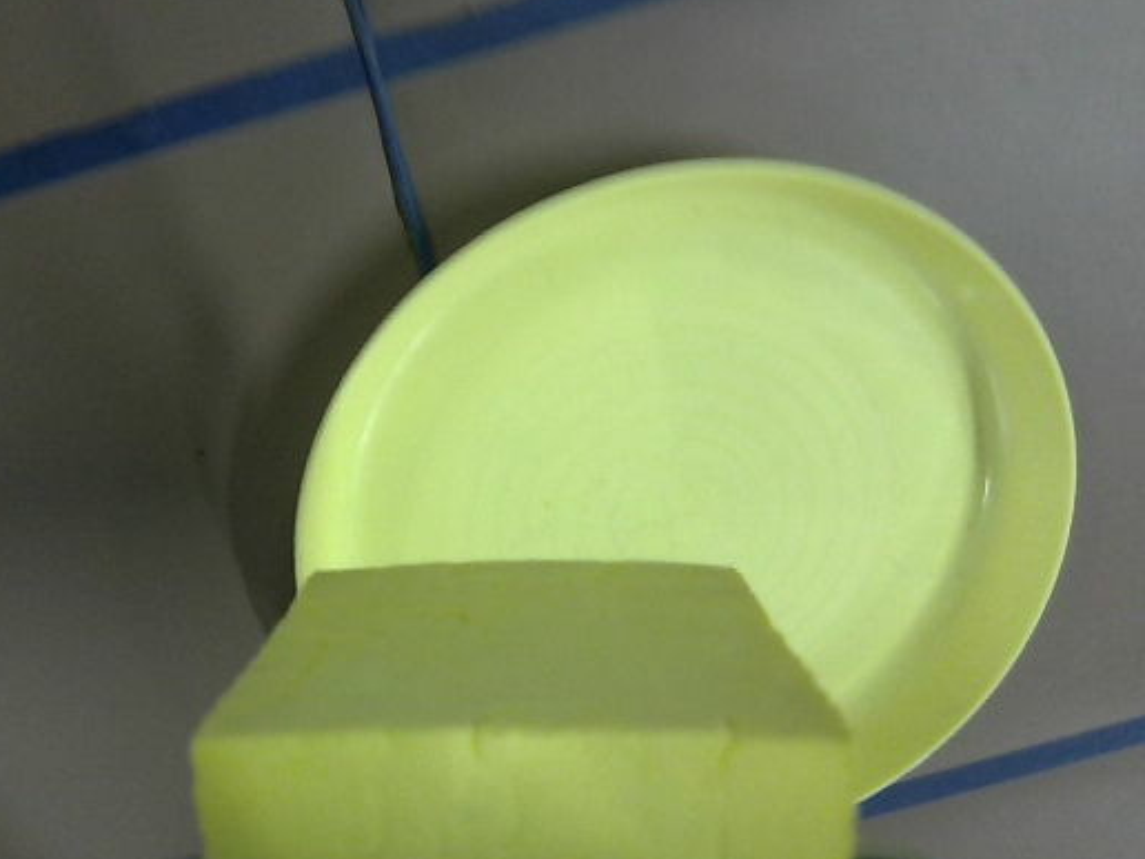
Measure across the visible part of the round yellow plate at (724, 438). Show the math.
Real span ≈ 18.7 cm
Opposite edges: (398, 310), (1060, 562)
Span in pixels = √((1060 − 398)² + (562 − 310)²) = 708 px
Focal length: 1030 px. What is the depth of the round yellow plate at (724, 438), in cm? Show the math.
Depth = focal length × real span / span in pixels = 1030 × 18.7 / 708 = 27.2 cm
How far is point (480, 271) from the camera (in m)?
0.24
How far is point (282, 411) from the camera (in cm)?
25.9
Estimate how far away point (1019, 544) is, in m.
0.27
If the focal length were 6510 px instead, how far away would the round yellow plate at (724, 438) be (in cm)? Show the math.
Depth = focal length × real span / span in pixels = 6510 × 18.7 / 708 = 171.9 cm
